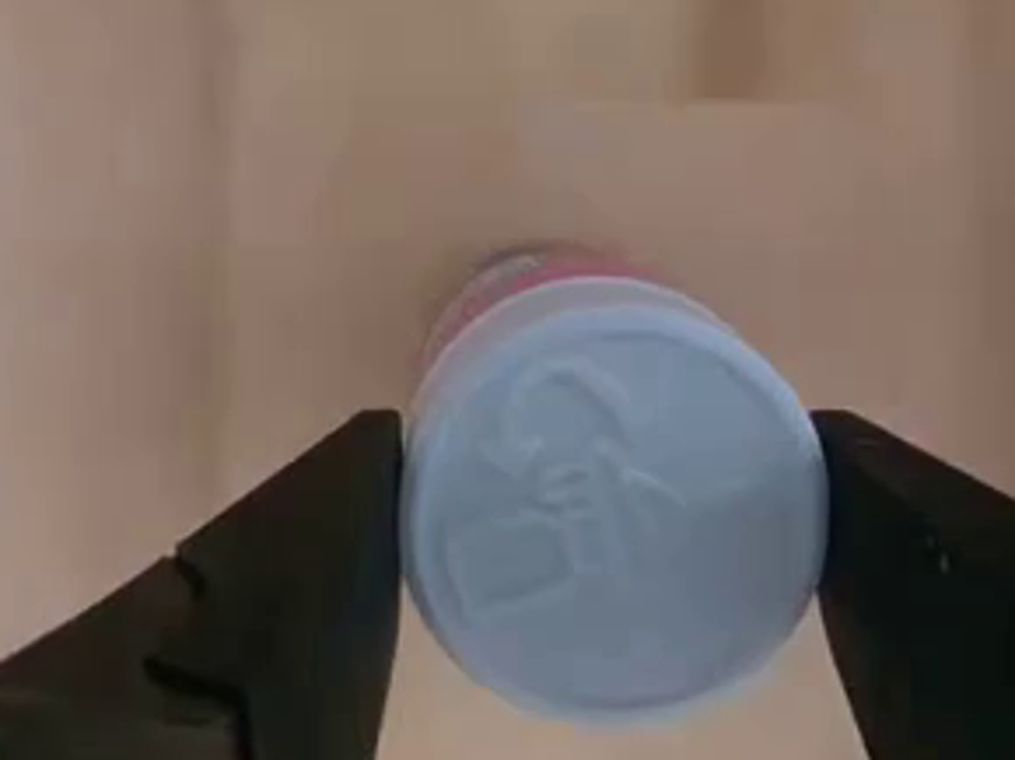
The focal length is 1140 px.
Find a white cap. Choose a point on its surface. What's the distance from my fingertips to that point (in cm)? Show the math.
Where the fingertips would meet: pixel (620, 457), depth ≈ 10.9 cm
White cap: pixel (614, 485), depth ≈ 9.1 cm
Ahead = object depth − fingertip depth = 9.1 − 10.9 = -1.8 cm
Right of the fingertips ≈ -0.2 cm
Down from the fingertips ≈ -0.1 cm
Straight-line distance = √(ahead² + right² + down²) = √((-1.8)² + (-0.2)² + (-0.1)²) = 1.8 cm
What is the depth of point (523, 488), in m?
0.09
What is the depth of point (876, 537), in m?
0.09
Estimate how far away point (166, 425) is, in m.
0.17
